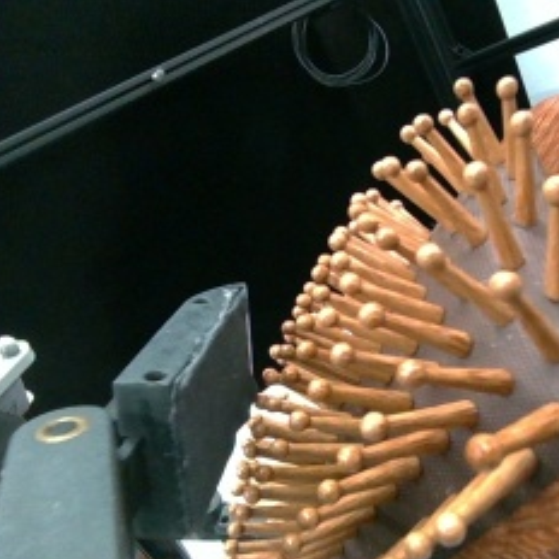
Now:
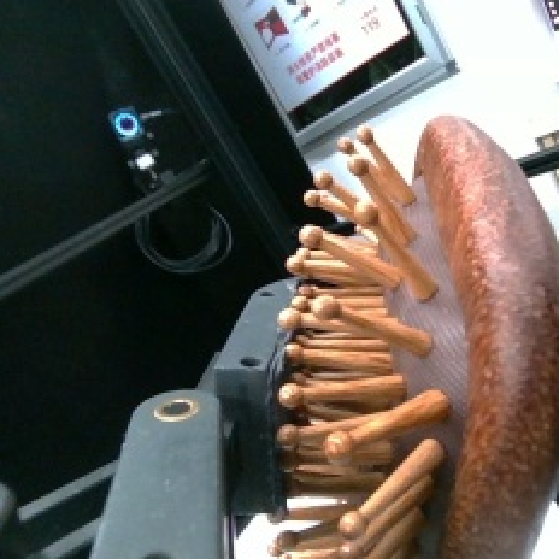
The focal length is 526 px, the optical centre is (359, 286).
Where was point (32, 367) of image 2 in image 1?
[193, 157]
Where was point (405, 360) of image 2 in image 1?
moved
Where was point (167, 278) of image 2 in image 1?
[320, 89]
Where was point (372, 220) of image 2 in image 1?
moved
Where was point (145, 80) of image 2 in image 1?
out of view
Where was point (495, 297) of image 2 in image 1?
moved
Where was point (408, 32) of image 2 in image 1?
out of view
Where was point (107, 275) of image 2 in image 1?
[263, 77]
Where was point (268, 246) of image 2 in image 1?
[426, 66]
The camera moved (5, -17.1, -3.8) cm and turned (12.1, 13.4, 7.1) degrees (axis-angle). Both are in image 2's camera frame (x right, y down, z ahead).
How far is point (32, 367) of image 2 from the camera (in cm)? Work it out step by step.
Same point in image 1: (193, 157)
Lens distortion: small
Without the rotation = (193, 157) rotated by (-12.1, -13.4, -7.1) degrees = (41, 294)
Parallax in y = 294 - 367 = -73 px
Pixels from centre = 294 - 286 = 8 px
Depth = (focal length * move down - pixels from centre * move ahead) / parallax = (526 * (-17.1) - 8 * (-3.8)) / (-73) = (-8994.6 - (-30.4)) / (-73) = -8964.2 / (-73) = 122.8 cm
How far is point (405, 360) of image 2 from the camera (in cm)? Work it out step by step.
Same point in image 1: it moved, so can't triangulate
Depth ≈ 8.5 cm
